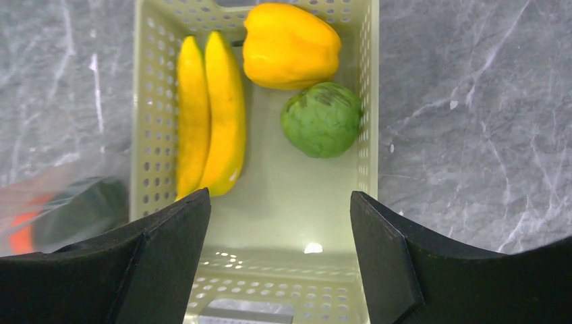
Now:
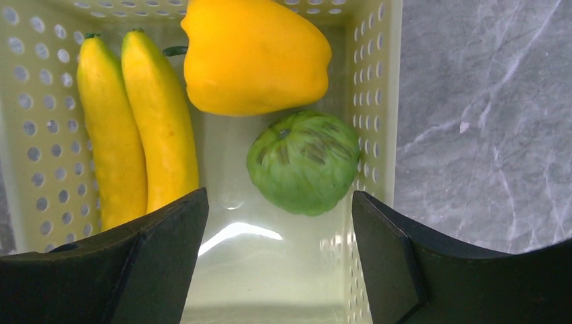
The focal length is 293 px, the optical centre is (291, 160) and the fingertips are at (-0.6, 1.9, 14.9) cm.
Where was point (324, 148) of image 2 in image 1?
[331, 96]
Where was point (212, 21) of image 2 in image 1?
[263, 19]
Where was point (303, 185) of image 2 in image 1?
[315, 120]
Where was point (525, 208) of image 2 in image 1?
[516, 175]
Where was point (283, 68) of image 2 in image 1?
[306, 49]
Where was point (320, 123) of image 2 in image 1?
[330, 84]
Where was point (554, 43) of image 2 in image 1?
[524, 39]
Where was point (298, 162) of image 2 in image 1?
[313, 105]
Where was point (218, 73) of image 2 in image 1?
[264, 51]
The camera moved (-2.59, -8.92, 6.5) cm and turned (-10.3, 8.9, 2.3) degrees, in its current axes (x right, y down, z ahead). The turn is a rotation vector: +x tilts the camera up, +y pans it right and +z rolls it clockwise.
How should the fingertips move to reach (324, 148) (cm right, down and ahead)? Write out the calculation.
In image 1: (331, 96)
Lens distortion: small
With the camera's turn undone = (331, 96) rotated by (10.3, -8.9, -2.3) degrees = (282, 38)
Disparity in y = 38 - 148 = -110 px
Pixels from centre = 38 - 160 = -122 px
Depth = (focal length × move down - pixels from centre × move ahead) / disparity = (293 × (-8.92) - (-122) × 6.5) / (-110) = (-2613.56 - (-793)) / (-110) = -1820.56 / (-110) = 16.6 cm
Right of the camera = (x - centre x) × depth / focal length = (324 - 291) × 16.6 / 293 = 1.9 cm
Down from the camera = (y - centre y) × depth / focal length = (148 - 160) × 16.6 / 293 = -0.7 cm
Offset = (right, down, depth) - fingertips = (1.9, -0.7, 16.6) - (-0.6, 1.9, 14.9) = (2.5, -2.6, 1.7) cm
If I closed now, would that point be between the fingertips? no
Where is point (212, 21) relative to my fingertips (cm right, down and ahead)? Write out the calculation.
In image 1: (263, 19)
Lens distortion: small
With the camera's turn undone = (263, 19) rotated by (10.3, -8.9, -2.3) degrees = (202, -56)
Disparity in y = -56 - 21 = -77 px
Pixels from centre = -56 - 160 = -216 px
Depth = (focal length × move down - pixels from centre × move ahead) / disparity = (293 × (-8.92) - (-216) × 6.5) / (-77) = (-2613.56 - (-1404)) / (-77) = -1209.56 / (-77) = 15.7 cm
Right of the camera = (x - centre x) × depth / focal length = (212 - 291) × 15.7 / 293 = -4.2 cm
Down from the camera = (y - centre y) × depth / focal length = (21 - 160) × 15.7 / 293 = -7.4 cm
Offset = (right, down, depth) - fingertips = (-4.2, -7.4, 15.7) - (-0.6, 1.9, 14.9) = (-3.6, -9.3, 0.8) cm
If I closed now, would that point be between the fingertips? no
